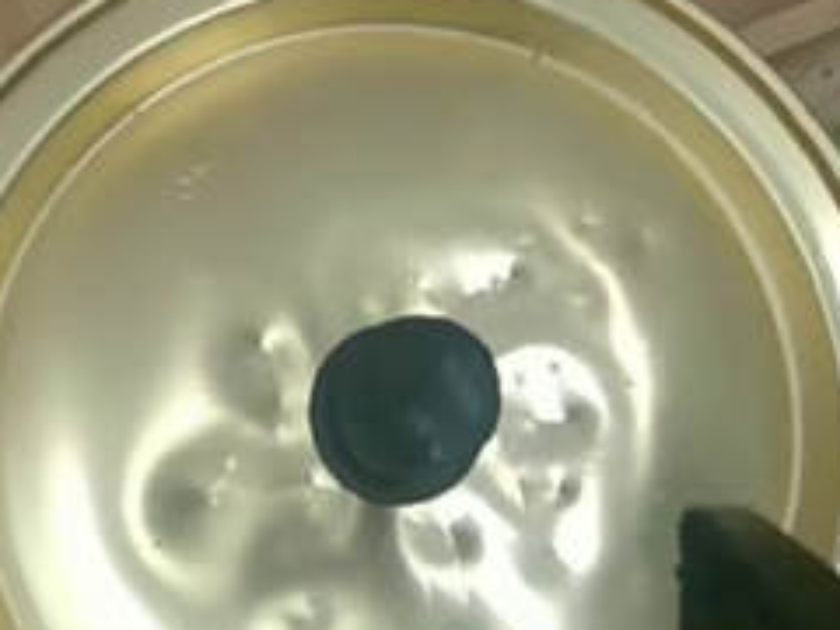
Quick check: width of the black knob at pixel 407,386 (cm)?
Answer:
approximately 2.8 centimetres
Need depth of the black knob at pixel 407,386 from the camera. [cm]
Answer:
approximately 19.2 centimetres
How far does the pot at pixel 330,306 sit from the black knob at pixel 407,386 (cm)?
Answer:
approximately 3.2 centimetres
